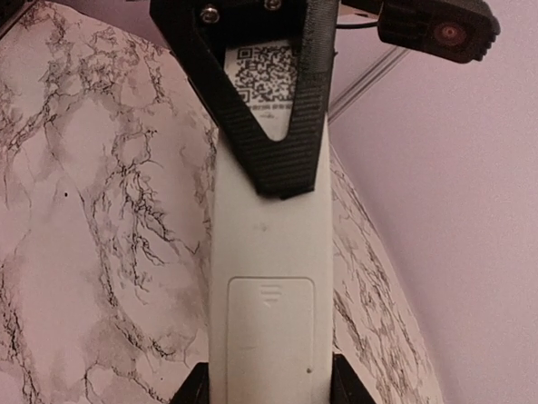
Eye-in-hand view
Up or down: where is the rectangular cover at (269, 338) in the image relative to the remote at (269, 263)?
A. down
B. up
A
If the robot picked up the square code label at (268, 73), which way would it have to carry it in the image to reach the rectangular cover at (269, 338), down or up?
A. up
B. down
B
